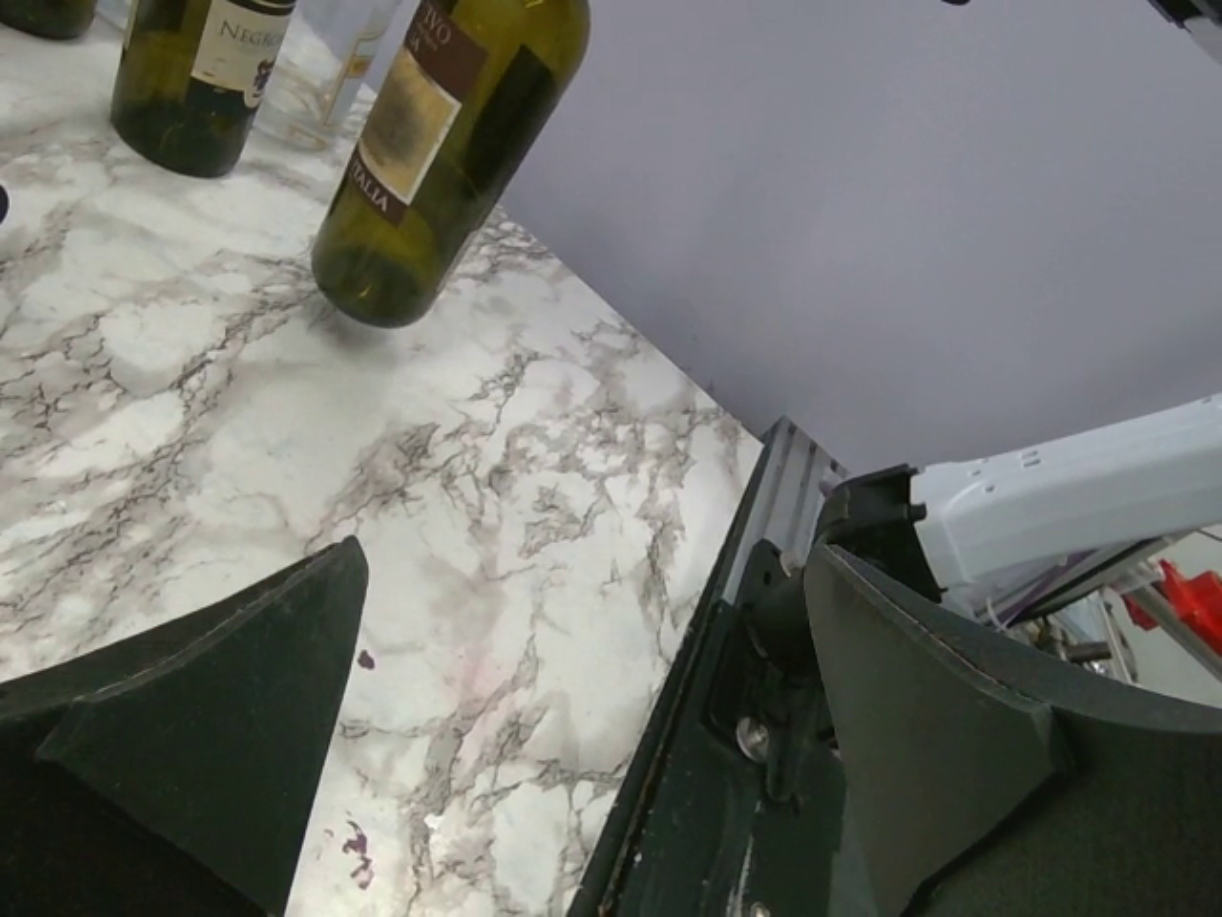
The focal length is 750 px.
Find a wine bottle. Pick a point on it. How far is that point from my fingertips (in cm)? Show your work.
Where the fingertips would meet: at (583, 562), depth ≈ 14.9 cm
Wine bottle: at (482, 71), depth ≈ 33.5 cm
Forward = object depth − fingertip depth = 33.5 − 14.9 = 18.6 cm
Right of the fingertips ≈ -5.4 cm
Down from the fingertips ≈ -19.7 cm
Distance = √(forward² + right² + down²) = √(18.6² + (-5.4)² + (-19.7)²) = 27.6 cm
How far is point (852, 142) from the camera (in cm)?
62.5
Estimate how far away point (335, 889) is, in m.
0.278
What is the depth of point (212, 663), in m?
0.093
